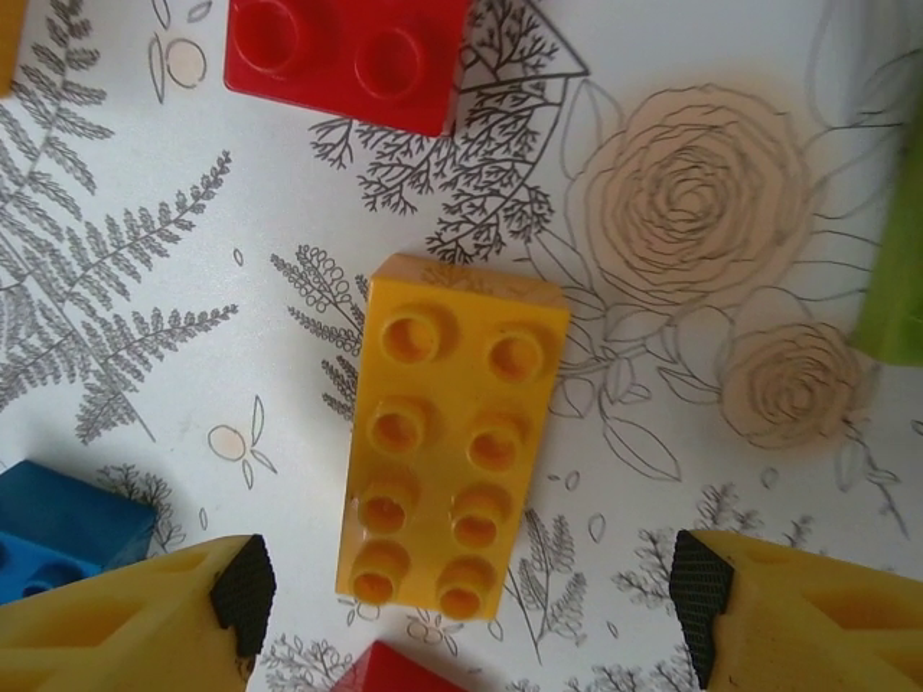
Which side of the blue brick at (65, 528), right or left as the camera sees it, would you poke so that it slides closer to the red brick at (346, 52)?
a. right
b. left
b. left
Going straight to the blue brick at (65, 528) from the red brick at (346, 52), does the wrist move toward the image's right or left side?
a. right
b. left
b. left
